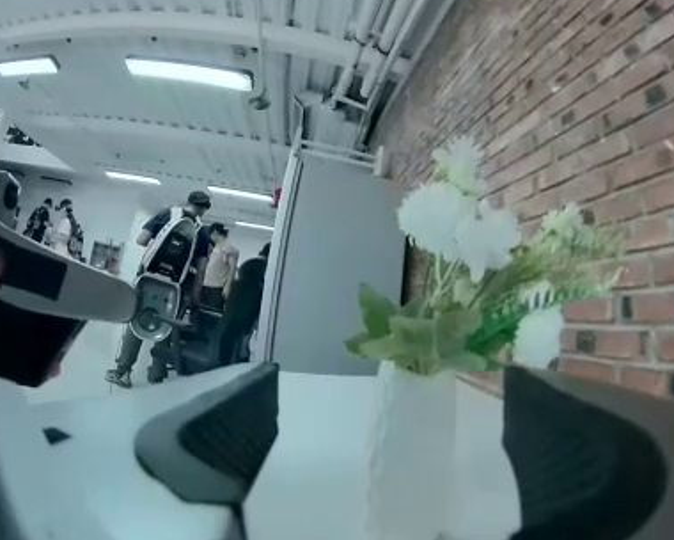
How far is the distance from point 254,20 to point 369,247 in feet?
6.693

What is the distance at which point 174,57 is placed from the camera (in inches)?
78.11

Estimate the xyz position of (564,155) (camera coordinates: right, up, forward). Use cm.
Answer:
(47.8, 23.3, 40.6)

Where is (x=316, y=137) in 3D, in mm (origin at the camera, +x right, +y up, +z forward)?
(-247, 1372, 2611)

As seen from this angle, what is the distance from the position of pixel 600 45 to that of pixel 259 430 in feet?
2.531

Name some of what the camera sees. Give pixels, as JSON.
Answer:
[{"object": "vase", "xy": [408, 496]}]

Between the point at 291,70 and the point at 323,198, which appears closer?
the point at 323,198

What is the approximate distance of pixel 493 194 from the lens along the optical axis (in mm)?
644

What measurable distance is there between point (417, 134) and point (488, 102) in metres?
0.609

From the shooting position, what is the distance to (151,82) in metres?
2.346

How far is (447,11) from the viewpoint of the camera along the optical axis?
0.972m

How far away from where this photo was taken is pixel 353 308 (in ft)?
3.465

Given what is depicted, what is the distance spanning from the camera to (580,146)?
1.192 ft

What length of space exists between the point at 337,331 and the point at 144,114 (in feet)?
13.120

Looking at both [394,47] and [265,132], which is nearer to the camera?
[394,47]

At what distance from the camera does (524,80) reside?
0.505 meters

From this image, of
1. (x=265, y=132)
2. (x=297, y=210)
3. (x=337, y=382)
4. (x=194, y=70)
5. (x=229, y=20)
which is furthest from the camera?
(x=265, y=132)

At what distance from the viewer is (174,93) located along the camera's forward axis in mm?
2506
